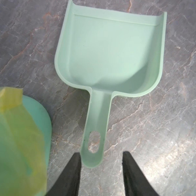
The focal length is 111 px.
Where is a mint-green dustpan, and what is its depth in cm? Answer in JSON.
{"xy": [110, 50], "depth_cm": 17.0}
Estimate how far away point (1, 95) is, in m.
0.076
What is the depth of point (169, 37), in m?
0.167
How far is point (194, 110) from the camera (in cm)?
15.9
